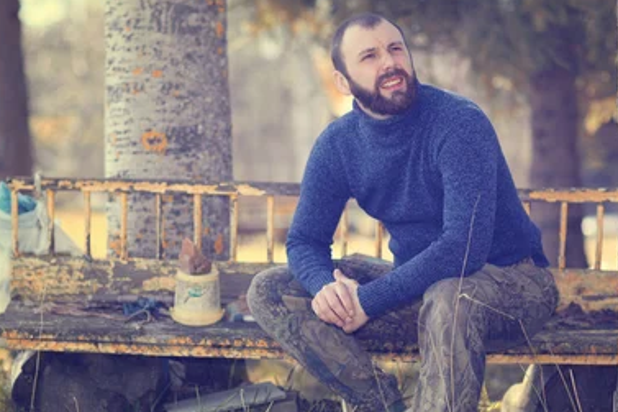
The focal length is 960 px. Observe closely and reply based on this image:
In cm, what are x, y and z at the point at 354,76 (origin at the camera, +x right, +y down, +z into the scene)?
(18, -50, 379)

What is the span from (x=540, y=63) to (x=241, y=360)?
3.81m

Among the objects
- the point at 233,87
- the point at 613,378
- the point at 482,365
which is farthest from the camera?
the point at 233,87

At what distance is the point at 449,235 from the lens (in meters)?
3.50

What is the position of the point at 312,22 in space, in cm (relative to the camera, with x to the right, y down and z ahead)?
(3, -153, 811)

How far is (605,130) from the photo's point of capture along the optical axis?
11.4 m

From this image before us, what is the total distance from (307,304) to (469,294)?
2.25 feet

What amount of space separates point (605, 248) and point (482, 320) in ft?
42.6

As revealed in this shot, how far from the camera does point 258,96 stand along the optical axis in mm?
36645

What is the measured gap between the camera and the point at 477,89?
873cm

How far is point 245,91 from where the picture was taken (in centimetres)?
3643

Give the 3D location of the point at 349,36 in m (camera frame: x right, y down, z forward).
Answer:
(0.16, -0.65, 3.78)

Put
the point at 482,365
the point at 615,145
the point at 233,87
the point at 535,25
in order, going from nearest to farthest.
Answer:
the point at 482,365, the point at 535,25, the point at 615,145, the point at 233,87

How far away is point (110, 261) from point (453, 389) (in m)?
2.17

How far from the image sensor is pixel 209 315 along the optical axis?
13.9ft

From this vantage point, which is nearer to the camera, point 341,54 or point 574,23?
point 341,54

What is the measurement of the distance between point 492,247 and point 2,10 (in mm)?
5397

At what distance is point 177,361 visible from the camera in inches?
182

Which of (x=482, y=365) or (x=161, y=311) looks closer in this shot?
(x=482, y=365)

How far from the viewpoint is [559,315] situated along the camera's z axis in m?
4.55

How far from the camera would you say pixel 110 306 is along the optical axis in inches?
180

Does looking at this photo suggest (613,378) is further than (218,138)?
No

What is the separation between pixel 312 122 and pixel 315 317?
2082 cm
